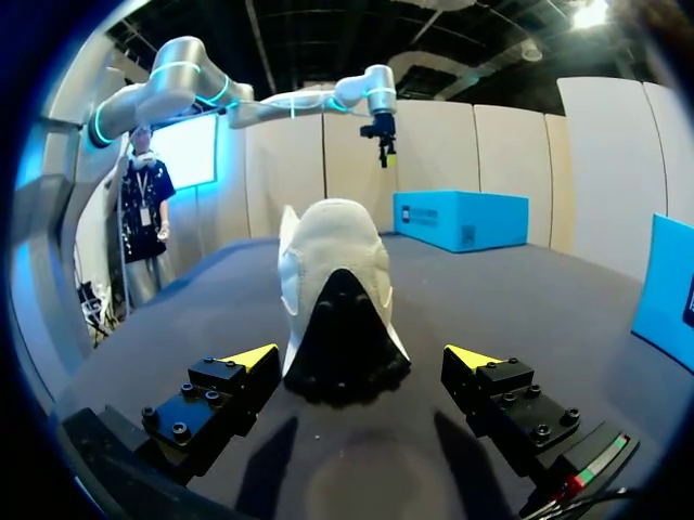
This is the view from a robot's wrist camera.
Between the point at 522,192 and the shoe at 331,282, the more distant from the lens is the point at 522,192.
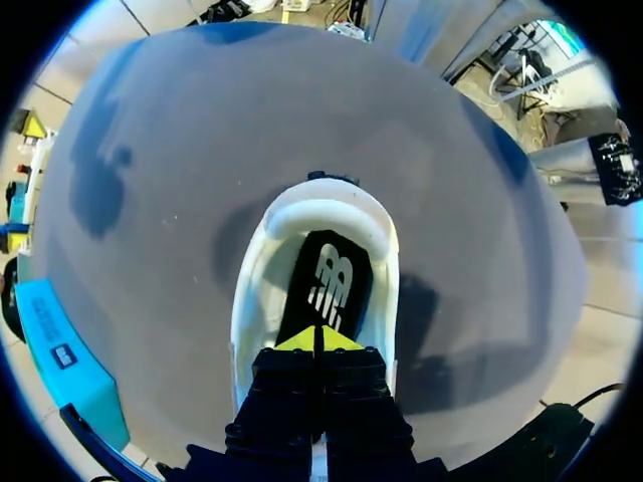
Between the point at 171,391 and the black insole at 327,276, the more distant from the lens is the point at 171,391.
